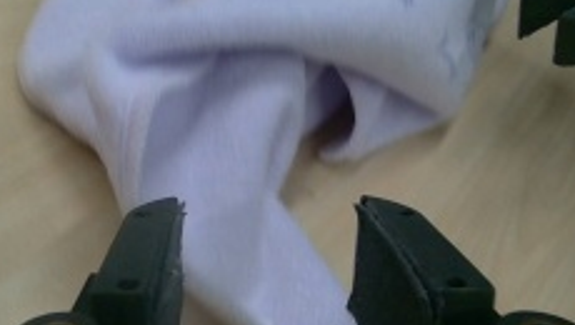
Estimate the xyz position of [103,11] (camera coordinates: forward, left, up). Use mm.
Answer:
(191, 66, 54)

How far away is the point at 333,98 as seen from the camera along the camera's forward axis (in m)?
0.227

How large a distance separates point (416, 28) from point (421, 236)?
133 millimetres

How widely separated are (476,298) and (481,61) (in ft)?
0.974

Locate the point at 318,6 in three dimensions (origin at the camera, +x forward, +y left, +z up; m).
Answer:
(0.183, -0.009, 0.050)

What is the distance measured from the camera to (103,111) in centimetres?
13.7

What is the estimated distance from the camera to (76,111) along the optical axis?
171 millimetres

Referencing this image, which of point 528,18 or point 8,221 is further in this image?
point 528,18

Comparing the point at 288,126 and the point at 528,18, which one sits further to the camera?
the point at 528,18

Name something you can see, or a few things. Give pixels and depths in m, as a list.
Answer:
- towel [276,158]: 0.163 m

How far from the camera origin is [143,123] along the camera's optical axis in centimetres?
12.6

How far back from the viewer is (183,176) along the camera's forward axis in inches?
5.51

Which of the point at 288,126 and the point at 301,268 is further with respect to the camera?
the point at 288,126

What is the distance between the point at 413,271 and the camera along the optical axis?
0.259ft

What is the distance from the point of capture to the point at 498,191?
26.4 cm

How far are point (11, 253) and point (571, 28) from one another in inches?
8.44

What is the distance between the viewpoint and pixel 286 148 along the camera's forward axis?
0.169 metres

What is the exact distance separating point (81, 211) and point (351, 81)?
10.9 cm
